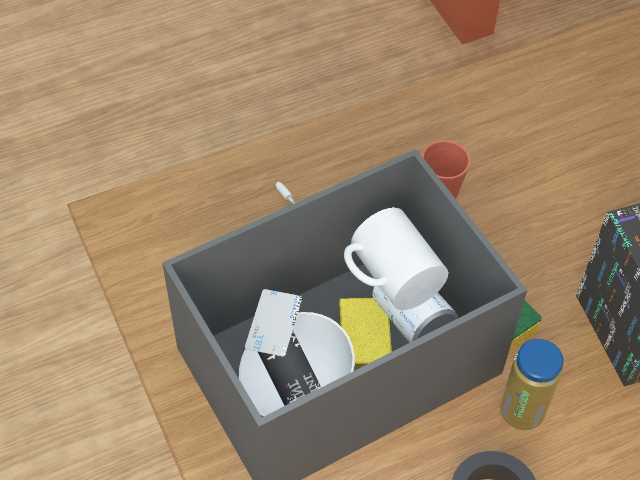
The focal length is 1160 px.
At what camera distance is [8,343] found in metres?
2.487

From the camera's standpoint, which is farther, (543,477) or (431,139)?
(431,139)

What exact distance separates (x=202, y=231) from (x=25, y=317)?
91.1 centimetres

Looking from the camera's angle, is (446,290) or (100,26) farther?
(100,26)

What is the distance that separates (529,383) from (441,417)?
0.544 feet

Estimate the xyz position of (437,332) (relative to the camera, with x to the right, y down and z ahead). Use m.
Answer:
(0.143, 0.113, 1.412)

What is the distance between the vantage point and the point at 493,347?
1536 mm

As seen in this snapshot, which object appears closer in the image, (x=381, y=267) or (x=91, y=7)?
(x=381, y=267)

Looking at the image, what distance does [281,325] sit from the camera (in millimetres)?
1481

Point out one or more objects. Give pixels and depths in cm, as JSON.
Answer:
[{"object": "sponge", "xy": [365, 329], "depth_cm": 162.0}, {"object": "card", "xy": [273, 322], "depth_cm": 148.4}]

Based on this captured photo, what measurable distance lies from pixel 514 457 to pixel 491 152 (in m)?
0.550

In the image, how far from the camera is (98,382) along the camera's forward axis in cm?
243.7

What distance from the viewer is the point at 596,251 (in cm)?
159.5

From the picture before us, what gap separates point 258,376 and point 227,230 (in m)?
0.265

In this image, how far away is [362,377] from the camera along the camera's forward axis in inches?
54.58

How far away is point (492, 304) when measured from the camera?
143.6 centimetres

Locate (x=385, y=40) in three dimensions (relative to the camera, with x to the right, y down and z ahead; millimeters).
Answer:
(170, -518, 3012)

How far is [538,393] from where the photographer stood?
1.485 meters
